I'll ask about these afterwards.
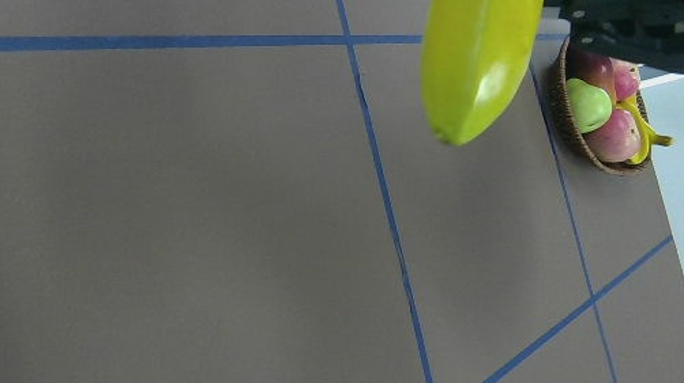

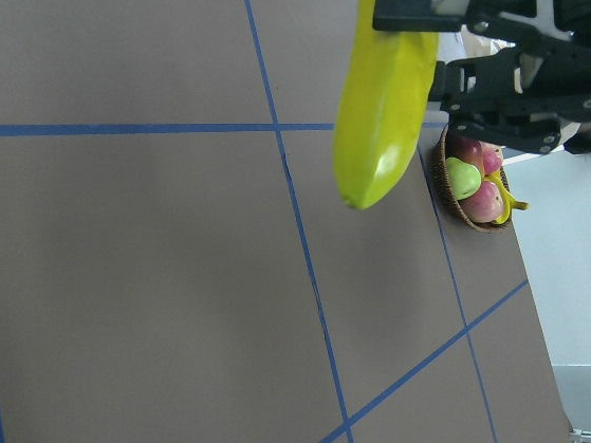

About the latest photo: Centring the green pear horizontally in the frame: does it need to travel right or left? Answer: left
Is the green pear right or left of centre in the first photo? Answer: right
